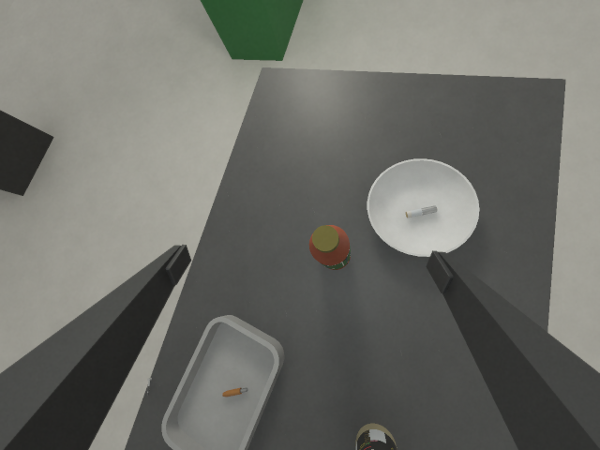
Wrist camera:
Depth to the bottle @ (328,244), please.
About 0.27 m

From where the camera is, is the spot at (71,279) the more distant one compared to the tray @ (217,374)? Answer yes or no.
Yes

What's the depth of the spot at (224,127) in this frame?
About 1.69 m

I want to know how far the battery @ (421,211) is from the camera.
About 0.37 m

